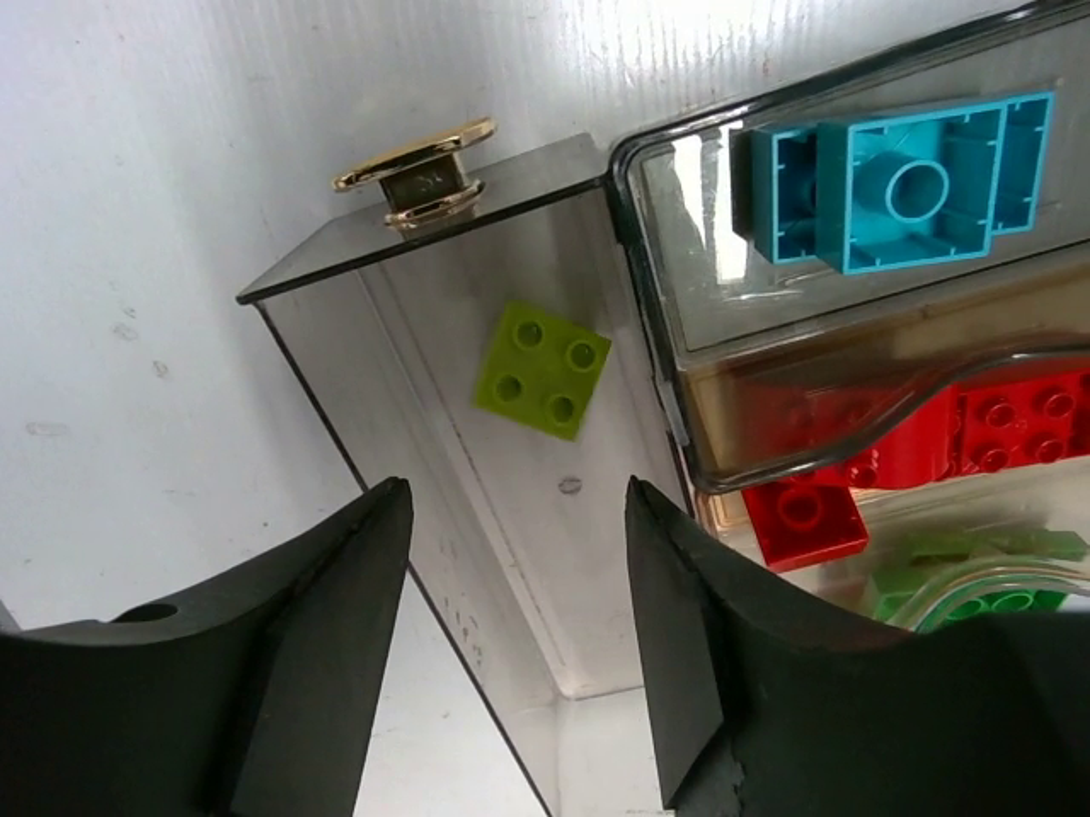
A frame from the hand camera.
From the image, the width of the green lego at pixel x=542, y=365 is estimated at 3.1 centimeters.
